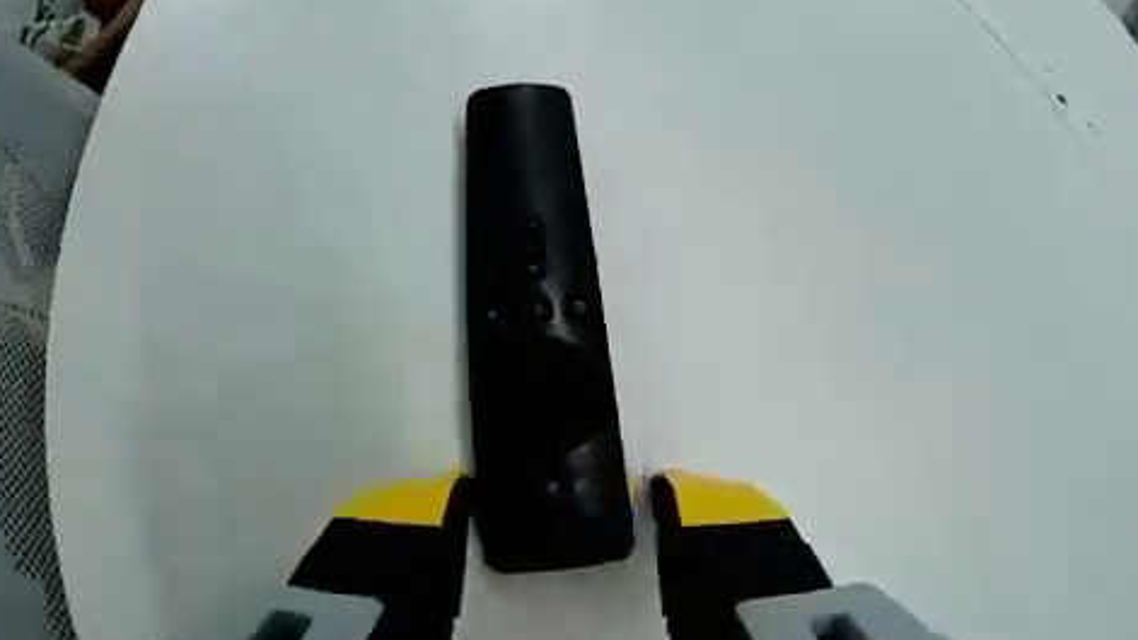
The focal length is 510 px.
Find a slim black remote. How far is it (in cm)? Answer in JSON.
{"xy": [530, 312], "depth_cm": 13.0}
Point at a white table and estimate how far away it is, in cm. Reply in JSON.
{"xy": [880, 153], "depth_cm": 18.3}
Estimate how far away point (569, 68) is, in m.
0.202
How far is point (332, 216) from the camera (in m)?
0.170
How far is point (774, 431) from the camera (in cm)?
13.4
